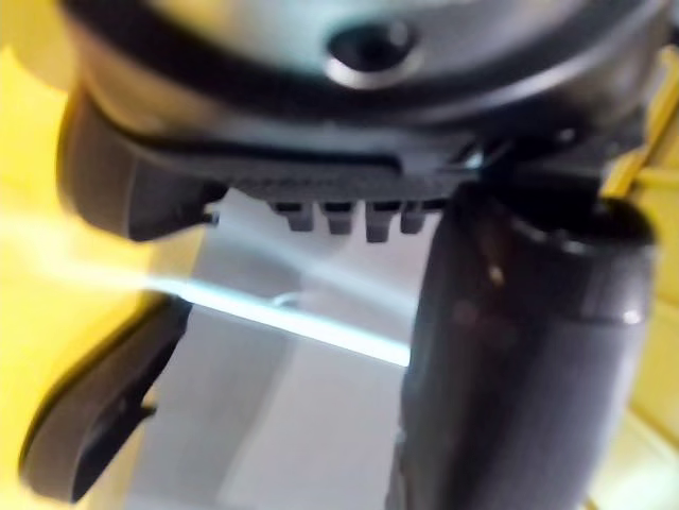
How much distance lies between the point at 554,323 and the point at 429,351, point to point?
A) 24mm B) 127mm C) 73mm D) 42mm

A) 24mm

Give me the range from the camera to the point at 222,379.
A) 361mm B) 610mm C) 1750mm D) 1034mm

B) 610mm

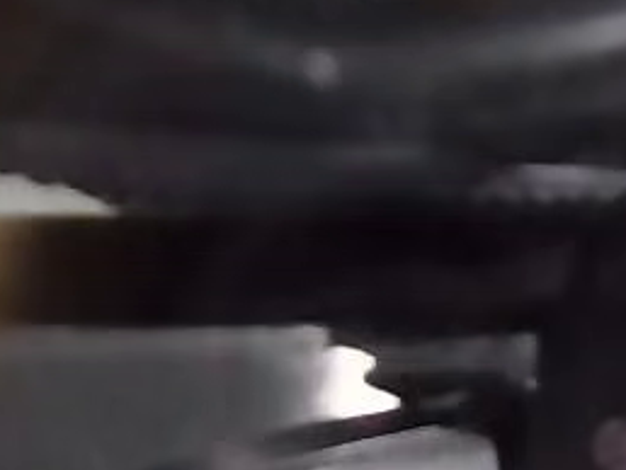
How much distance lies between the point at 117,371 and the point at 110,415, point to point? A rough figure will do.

5mm.

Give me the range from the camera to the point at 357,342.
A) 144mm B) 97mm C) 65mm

C) 65mm

